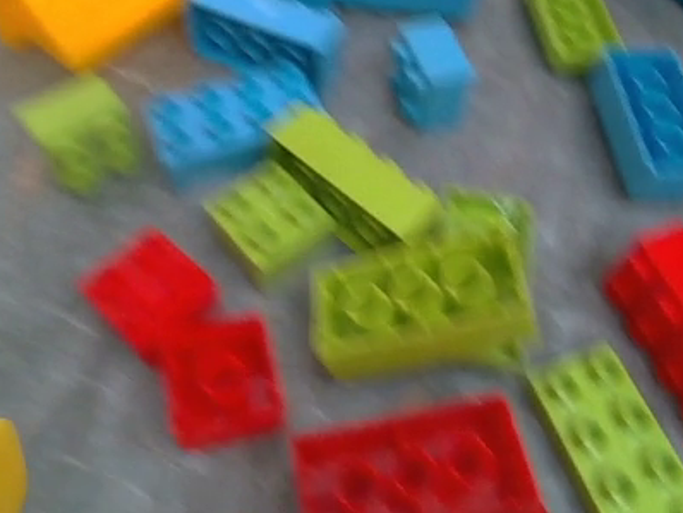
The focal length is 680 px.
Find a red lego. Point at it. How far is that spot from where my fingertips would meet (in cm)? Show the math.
Where the fingertips would meet: pixel (355, 452), depth ≈ 9.4 cm
Red lego: pixel (386, 482), depth ≈ 18.5 cm
Forward = object depth - fingertip depth = 18.5 - 9.4 = 9.1 cm
Right of the fingertips ≈ 1.0 cm
Down from the fingertips ≈ 4.3 cm
Total distance = √(forward² + right² + down²) = √(9.1² + 1.0² + 4.3²) = 10.1 cm
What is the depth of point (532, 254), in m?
0.25
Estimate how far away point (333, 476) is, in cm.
18.8
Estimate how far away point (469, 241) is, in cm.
21.0
